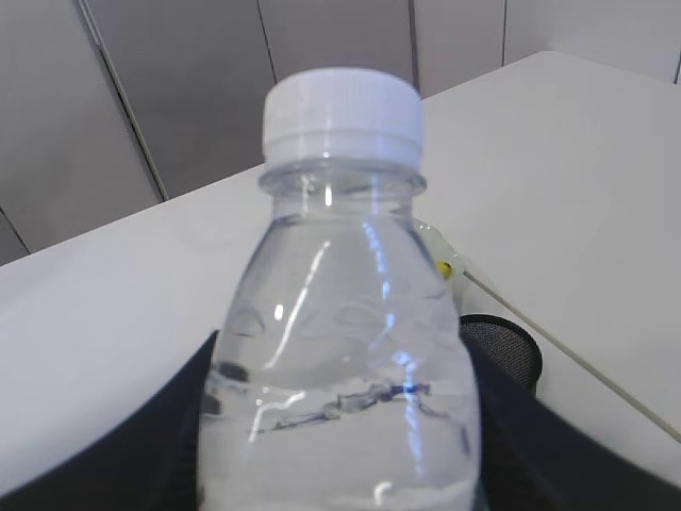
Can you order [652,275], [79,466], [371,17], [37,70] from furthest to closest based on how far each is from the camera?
[371,17] → [37,70] → [652,275] → [79,466]

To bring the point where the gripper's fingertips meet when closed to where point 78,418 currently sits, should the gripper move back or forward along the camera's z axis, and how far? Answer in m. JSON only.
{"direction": "forward", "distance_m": 0.423}

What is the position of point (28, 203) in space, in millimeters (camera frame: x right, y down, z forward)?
(-759, -76, 1271)

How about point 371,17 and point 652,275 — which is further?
point 371,17

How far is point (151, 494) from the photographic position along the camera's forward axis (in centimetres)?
6.2

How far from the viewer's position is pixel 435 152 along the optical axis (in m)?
0.88

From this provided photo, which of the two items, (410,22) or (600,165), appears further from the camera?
(410,22)

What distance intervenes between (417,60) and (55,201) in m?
1.08

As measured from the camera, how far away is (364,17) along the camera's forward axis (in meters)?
1.43

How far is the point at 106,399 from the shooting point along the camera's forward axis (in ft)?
1.83

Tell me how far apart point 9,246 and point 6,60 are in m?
0.46

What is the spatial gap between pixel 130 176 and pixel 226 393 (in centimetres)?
138.6

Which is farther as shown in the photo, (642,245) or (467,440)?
(642,245)

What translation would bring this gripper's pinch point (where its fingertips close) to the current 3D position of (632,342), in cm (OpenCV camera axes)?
(28.8, 8.0, 40.0)

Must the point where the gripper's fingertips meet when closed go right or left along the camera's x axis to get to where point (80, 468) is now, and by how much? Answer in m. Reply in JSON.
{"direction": "left", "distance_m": 0.033}

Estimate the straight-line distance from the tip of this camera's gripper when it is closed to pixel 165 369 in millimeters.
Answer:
513

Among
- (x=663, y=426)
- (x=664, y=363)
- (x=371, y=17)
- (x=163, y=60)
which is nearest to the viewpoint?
(x=663, y=426)

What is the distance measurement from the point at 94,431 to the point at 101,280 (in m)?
0.26

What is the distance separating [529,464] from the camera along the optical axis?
0.07m

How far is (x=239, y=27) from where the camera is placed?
51.39 inches

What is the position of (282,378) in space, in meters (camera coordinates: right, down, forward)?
(-0.009, 0.021, 0.078)

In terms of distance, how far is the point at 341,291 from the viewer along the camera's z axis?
0.08 m

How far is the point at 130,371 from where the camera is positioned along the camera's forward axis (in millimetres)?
586

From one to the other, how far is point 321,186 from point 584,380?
0.49 meters

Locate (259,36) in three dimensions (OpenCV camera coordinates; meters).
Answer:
(-0.214, -0.508, 1.343)

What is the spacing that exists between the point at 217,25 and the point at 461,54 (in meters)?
0.64

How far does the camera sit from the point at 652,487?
0.206ft
